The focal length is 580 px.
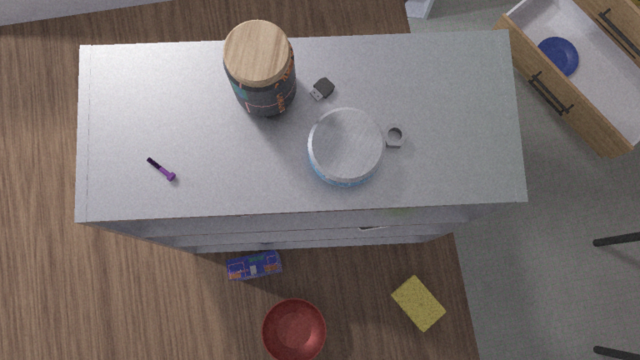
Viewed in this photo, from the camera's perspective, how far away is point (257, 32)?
1.886 ft

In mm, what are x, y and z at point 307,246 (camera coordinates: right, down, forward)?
(-28, 143, 1259)

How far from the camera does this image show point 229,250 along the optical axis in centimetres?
125.6

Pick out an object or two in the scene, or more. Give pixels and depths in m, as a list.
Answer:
- box (253, 266): 1.109 m
- sponge (417, 303): 1.223 m
- jar (260, 67): 0.568 m
- bolt (162, 169): 0.653 m

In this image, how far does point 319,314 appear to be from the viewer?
1.213 metres

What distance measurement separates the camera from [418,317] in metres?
1.218

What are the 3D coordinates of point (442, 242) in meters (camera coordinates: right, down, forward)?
(0.267, 0.136, 1.275)

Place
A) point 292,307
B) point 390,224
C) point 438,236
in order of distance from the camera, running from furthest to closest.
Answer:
point 292,307 → point 438,236 → point 390,224

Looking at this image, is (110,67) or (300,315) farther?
(300,315)

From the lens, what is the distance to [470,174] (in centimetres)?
66.3

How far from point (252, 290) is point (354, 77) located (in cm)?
69.8

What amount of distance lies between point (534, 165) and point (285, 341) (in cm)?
136.6

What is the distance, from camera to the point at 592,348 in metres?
2.077

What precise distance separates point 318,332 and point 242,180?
65.2cm

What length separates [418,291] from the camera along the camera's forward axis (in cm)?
122.7

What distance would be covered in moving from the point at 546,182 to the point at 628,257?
399 mm

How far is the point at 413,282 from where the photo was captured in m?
1.231

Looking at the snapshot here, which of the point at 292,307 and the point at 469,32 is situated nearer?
the point at 469,32
